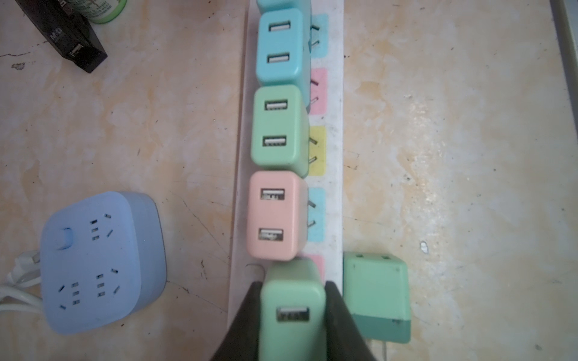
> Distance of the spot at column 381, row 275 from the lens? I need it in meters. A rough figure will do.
~0.13 meters
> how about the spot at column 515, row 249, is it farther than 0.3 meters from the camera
nope
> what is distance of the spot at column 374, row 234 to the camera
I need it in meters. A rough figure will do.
~0.16 meters
